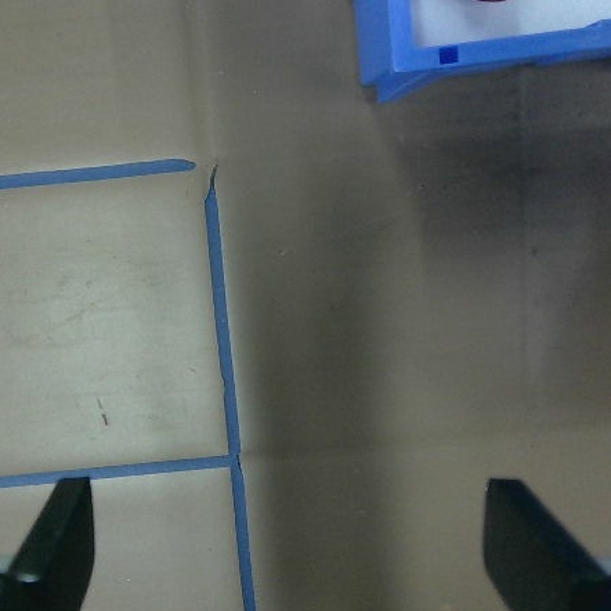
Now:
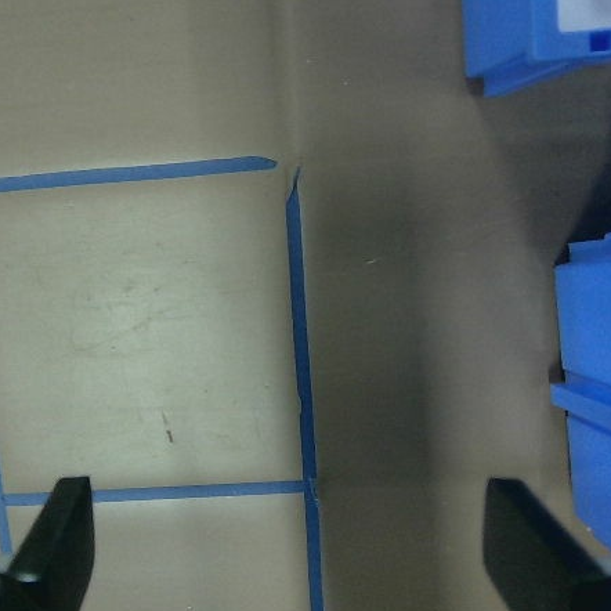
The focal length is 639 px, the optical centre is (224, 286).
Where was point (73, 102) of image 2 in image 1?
[6, 112]
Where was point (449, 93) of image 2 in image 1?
[347, 99]
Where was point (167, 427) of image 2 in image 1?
[102, 411]
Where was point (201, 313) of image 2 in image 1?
[130, 303]
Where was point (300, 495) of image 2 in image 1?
[227, 469]
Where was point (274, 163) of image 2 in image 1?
[193, 165]
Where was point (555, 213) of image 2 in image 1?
[444, 205]
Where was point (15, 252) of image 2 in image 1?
out of view
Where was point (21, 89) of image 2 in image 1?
out of view
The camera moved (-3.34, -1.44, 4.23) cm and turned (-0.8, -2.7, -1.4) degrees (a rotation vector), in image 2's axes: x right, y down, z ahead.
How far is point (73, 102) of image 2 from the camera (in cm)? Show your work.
Same point in image 1: (6, 112)
Lens distortion: small
Without the rotation = (6, 112) rotated by (0.8, 2.7, 1.4) degrees = (43, 100)
Disparity in x = 43 - 73 = -30 px
Pixels from centre = 43 - 224 = -181 px
Depth = (focal length × move right - pixels from centre × move ahead) / disparity = (639 × (-3.34) - (-181) × 4.23) / (-30) = (-2134.26 - (-765.63)) / (-30) = -1368.63 / (-30) = 45.6 cm
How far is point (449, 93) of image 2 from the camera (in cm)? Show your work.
Same point in image 1: (347, 99)
Lens distortion: small
Without the rotation = (347, 99) rotated by (0.8, 2.7, 1.4) degrees = (384, 91)
Disparity in x = 384 - 449 = -65 px
Pixels from centre = 384 - 224 = 160 px
Depth = (focal length × move right - pixels from centre × move ahead) / disparity = (639 × (-3.34) - 160 × 4.23) / (-65) = (-2134.26 - 676.8) / (-65) = -2811.06 / (-65) = 43.2 cm
